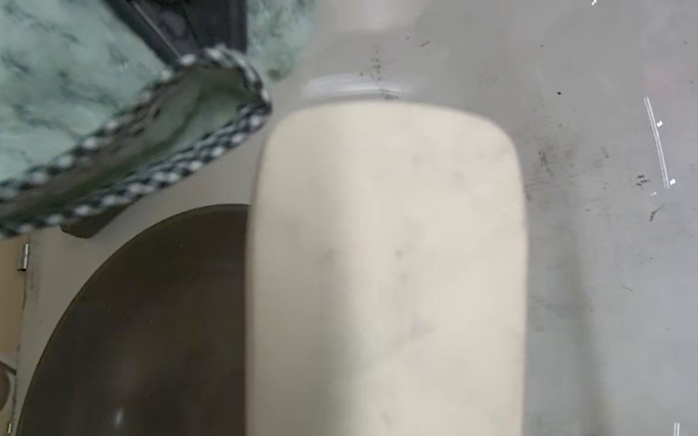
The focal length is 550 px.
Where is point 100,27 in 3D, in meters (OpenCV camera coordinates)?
(-0.043, -0.031, 0.100)

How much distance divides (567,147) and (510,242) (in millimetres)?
313

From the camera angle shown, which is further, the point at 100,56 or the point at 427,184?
the point at 100,56

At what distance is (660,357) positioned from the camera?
1.003ft

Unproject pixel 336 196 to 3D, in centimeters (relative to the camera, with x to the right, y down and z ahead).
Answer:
(-0.1, -0.3, 7.6)

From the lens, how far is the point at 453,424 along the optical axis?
7.3cm

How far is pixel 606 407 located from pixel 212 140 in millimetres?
297

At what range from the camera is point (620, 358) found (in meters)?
0.315

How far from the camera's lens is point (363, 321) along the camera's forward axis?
0.074 metres

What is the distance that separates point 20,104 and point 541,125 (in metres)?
0.334

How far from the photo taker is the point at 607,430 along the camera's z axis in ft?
1.011

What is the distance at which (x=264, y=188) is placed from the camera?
3.06 inches

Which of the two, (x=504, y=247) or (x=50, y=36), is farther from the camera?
(x=50, y=36)

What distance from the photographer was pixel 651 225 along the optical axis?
325 mm

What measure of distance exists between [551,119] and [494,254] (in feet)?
1.064

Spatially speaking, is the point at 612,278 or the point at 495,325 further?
the point at 612,278

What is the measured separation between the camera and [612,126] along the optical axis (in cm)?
35.1

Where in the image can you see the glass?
[663, 309]
